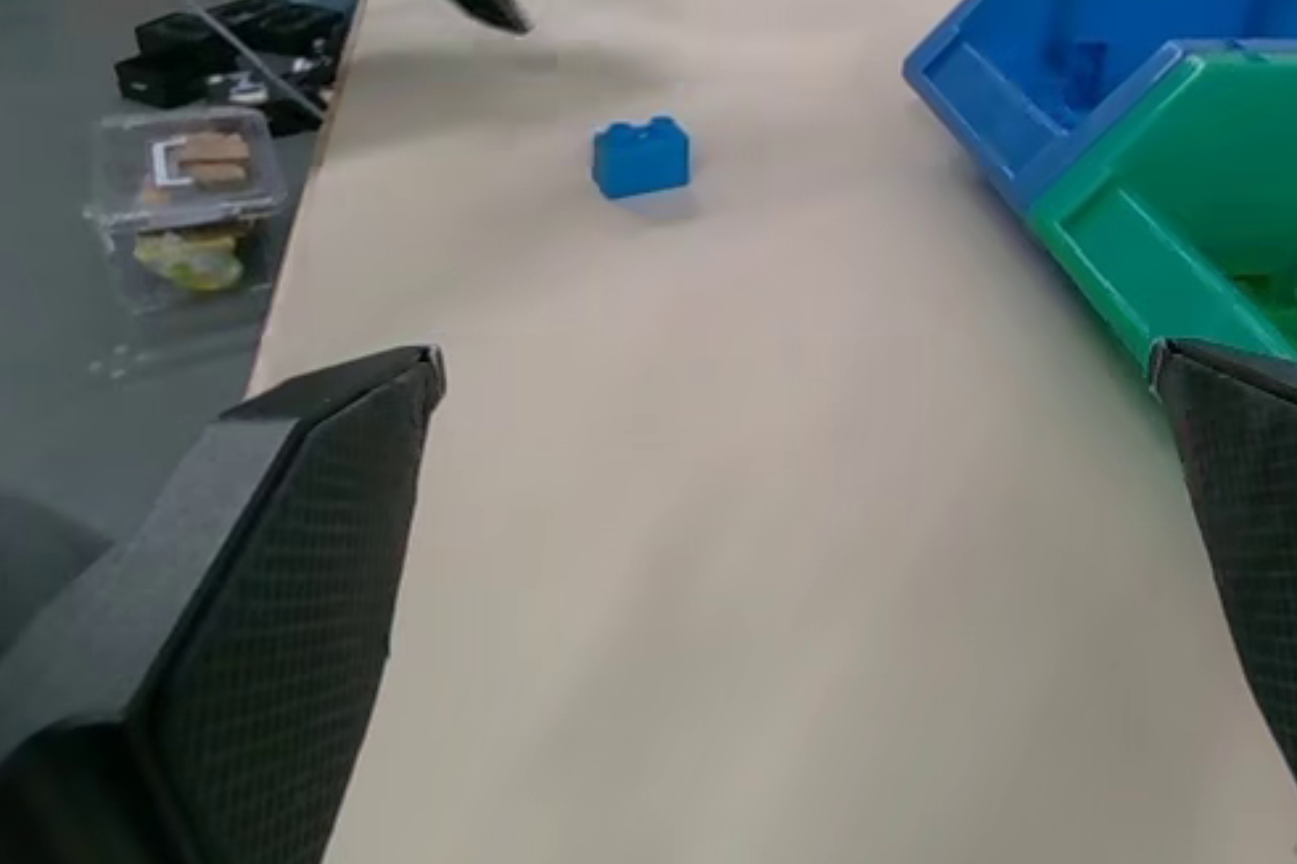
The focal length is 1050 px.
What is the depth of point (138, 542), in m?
0.063
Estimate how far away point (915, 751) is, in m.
0.188
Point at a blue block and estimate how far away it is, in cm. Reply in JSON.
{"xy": [637, 159], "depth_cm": 35.2}
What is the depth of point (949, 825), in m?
0.177
